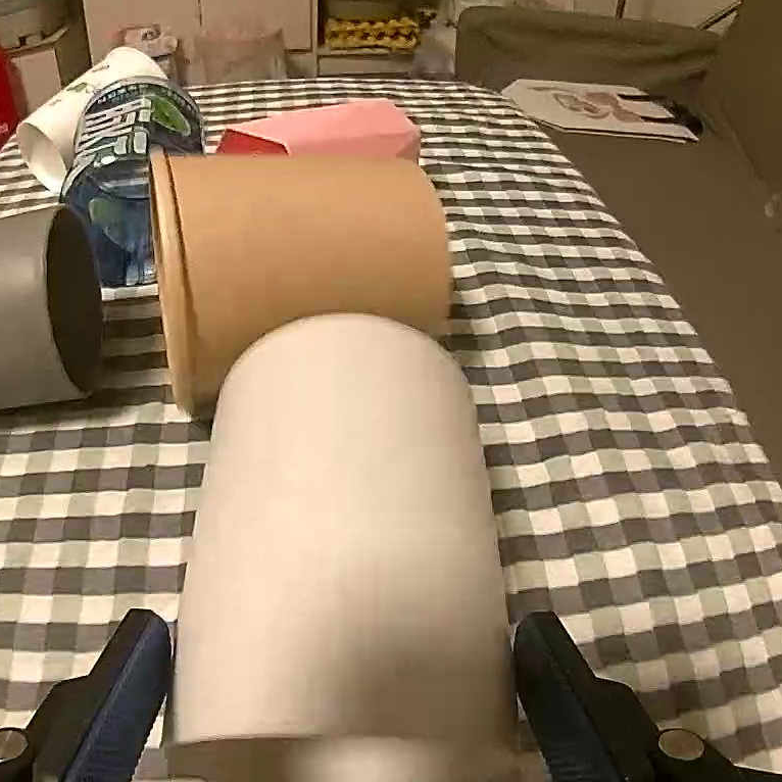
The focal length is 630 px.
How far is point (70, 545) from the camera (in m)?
0.185
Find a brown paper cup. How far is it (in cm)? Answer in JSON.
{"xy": [298, 266], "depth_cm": 17.0}
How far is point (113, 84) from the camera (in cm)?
26.6
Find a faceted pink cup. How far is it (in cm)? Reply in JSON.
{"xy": [332, 134], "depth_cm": 24.7}
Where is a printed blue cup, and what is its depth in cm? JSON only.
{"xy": [130, 155], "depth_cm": 21.4}
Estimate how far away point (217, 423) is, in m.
0.141
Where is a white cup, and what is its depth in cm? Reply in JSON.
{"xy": [342, 557], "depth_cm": 10.1}
